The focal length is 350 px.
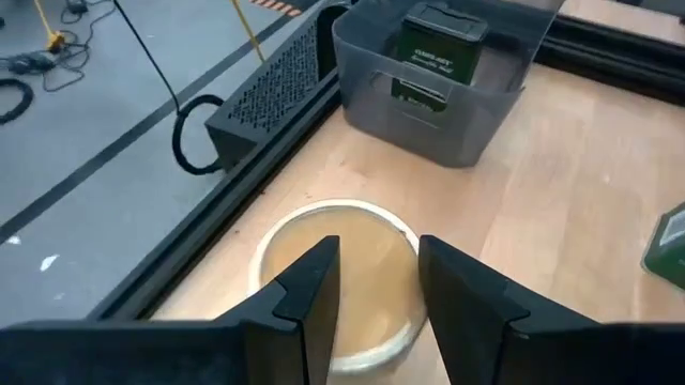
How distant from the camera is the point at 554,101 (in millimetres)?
323

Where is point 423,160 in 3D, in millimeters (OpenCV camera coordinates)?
(62, -28, 278)

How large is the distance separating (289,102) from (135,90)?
1.290 metres

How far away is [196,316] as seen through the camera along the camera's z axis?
0.206 metres

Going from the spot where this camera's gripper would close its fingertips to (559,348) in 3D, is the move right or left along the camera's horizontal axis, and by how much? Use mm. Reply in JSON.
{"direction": "right", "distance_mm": 18}

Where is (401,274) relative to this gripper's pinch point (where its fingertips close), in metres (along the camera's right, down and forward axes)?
(0.007, 0.004, -0.007)

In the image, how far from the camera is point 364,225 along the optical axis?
0.112 m

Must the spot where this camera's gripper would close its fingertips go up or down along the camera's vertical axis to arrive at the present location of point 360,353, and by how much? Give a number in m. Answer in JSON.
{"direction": "down", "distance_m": 0.022}

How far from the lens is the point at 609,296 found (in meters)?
0.215

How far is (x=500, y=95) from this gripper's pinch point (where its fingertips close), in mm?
156

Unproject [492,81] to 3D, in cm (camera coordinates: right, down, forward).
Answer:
(14.1, -10.9, 32.9)

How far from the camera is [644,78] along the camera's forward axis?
32.3 centimetres

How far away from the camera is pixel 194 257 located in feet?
0.737

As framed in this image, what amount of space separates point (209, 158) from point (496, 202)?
4.128 feet

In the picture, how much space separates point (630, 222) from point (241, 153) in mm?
641

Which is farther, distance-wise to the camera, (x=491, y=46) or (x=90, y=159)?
(x=90, y=159)

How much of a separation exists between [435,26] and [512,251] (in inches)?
6.42

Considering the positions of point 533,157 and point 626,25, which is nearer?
point 533,157

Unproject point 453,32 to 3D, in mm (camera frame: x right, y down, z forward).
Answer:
(74, -112, 235)

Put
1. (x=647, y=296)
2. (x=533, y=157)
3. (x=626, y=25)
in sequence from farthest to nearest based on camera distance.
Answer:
(x=626, y=25), (x=533, y=157), (x=647, y=296)

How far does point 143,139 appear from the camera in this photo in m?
1.434

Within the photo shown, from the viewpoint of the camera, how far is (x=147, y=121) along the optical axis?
4.918 ft

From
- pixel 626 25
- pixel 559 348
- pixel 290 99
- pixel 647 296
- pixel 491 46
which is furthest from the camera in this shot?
pixel 290 99

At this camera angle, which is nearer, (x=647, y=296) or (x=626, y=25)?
(x=647, y=296)

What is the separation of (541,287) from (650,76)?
25.5 centimetres

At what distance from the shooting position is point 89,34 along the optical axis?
6.225 feet

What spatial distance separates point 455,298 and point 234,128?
0.668m
